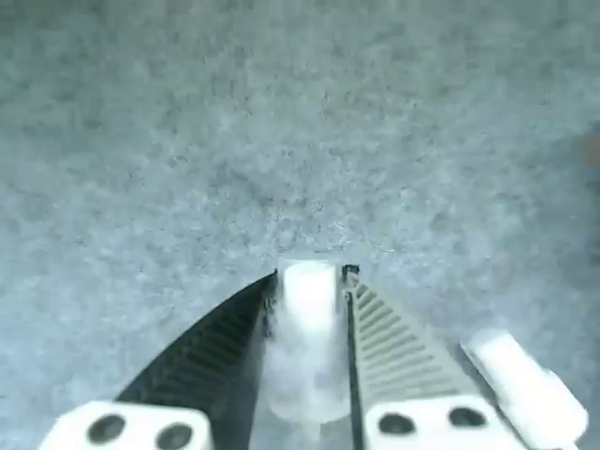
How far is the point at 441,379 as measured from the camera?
86 millimetres

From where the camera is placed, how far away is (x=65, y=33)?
0.535 feet

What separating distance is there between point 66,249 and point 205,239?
61 millimetres

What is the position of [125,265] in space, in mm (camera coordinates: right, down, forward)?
(-71, 17, 173)

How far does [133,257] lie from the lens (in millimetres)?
172

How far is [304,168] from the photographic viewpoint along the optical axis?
0.156m

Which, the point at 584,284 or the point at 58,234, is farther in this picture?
the point at 58,234

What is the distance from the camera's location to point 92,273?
175 millimetres

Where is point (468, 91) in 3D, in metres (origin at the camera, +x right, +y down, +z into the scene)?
(0.057, -0.045, 0.144)

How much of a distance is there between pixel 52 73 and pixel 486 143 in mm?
165

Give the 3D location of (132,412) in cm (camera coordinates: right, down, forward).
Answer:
(-3.0, 3.3, 7.6)

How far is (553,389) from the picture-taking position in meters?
0.135

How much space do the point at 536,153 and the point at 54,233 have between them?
0.611 ft

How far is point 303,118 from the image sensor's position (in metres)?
0.154

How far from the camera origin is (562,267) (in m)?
0.147

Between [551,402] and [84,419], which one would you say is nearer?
[84,419]

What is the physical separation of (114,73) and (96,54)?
0.010 metres

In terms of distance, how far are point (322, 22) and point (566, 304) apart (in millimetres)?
130

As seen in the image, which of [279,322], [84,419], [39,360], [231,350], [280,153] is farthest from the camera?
[39,360]

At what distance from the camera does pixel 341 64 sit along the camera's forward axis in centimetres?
14.9

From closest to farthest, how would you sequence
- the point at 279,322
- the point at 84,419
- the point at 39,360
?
the point at 84,419 → the point at 279,322 → the point at 39,360

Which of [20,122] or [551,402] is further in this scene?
[20,122]

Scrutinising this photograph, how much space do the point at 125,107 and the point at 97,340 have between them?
9.7cm
